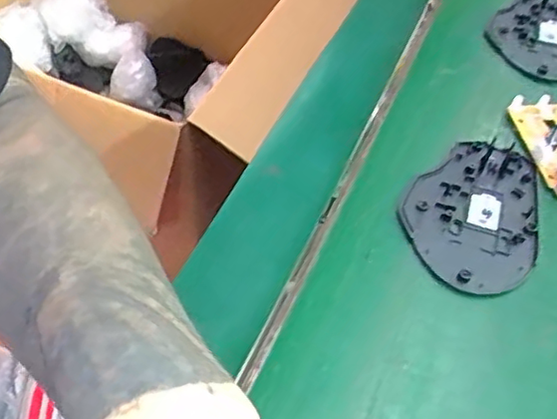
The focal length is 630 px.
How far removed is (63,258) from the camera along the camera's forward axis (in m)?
0.221

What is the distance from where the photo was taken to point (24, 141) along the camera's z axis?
270 mm

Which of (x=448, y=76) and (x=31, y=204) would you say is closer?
(x=31, y=204)

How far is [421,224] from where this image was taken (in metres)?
0.349

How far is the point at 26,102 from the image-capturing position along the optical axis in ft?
0.948

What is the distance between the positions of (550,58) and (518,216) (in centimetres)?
17.0

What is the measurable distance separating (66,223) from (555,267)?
251 millimetres

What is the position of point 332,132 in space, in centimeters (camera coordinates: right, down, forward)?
(3.1, -4.5, 37.0)

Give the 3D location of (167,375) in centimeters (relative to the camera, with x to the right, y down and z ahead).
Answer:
(-3.3, 4.9, 18.4)

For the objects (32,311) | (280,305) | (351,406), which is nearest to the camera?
(32,311)

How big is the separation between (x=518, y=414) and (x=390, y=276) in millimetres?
87

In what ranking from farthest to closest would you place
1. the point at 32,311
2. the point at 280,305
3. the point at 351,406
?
the point at 280,305 → the point at 351,406 → the point at 32,311

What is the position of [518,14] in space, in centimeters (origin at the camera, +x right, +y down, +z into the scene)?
(18.4, -14.9, 49.8)

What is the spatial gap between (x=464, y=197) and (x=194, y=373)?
227 mm

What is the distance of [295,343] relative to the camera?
297 mm

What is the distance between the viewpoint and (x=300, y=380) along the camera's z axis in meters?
0.286

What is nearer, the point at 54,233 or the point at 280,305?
the point at 54,233

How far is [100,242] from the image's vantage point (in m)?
0.231

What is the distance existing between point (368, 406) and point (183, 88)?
762 mm

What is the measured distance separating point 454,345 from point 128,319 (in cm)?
16.7

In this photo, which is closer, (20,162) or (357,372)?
(20,162)

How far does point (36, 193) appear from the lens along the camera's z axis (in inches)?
9.71

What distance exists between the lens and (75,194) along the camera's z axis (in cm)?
25.1
